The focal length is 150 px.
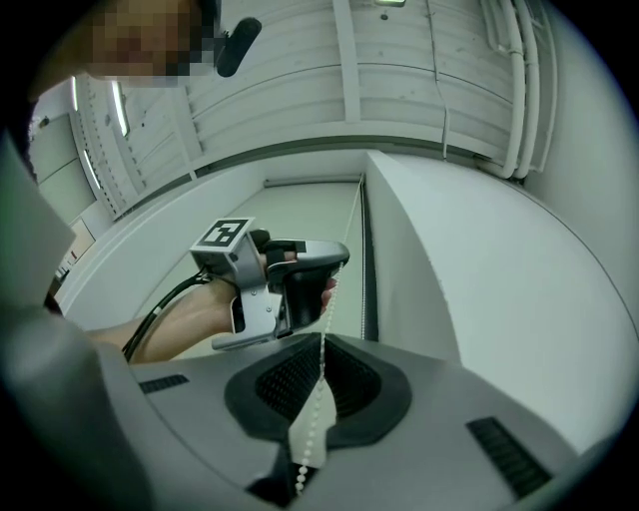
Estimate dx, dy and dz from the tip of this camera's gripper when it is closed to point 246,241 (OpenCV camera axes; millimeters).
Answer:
(-80, -71, 58)

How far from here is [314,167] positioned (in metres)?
1.037

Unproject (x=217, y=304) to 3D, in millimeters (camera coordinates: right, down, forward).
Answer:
(-123, 57, 153)

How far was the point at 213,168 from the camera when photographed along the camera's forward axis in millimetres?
1375

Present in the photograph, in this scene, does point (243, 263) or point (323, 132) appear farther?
point (323, 132)

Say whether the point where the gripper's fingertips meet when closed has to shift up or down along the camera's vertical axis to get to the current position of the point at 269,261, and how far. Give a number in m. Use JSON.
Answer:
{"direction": "up", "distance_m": 0.046}

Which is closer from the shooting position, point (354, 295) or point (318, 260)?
point (318, 260)

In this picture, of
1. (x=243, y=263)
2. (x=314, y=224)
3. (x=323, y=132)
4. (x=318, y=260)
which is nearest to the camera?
(x=243, y=263)

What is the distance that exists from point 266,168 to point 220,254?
1228 millimetres

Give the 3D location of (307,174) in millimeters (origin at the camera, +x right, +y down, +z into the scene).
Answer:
(-110, -634, 1074)

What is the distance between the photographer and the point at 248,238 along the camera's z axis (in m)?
0.167

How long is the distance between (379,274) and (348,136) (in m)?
1.293

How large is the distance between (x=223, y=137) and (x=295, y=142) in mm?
809

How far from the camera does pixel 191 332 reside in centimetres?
13.5

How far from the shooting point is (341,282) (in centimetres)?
39.0

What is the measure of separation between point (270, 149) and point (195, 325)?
1.568 m

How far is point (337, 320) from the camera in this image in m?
0.317

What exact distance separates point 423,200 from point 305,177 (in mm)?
1046

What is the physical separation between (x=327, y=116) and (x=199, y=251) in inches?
55.77

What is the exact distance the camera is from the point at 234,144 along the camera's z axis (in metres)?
1.081

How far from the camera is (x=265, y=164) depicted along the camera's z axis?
1.068 meters

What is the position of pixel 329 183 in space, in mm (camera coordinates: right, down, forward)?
(63, -537, 1038)

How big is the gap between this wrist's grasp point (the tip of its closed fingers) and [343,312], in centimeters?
24.3

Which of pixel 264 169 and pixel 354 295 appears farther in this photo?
pixel 264 169

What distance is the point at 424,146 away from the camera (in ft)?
3.187

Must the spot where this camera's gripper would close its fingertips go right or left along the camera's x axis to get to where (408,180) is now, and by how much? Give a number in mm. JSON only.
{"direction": "right", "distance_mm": 208}

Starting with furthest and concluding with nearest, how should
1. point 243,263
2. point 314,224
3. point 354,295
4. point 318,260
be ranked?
point 314,224 → point 354,295 → point 318,260 → point 243,263
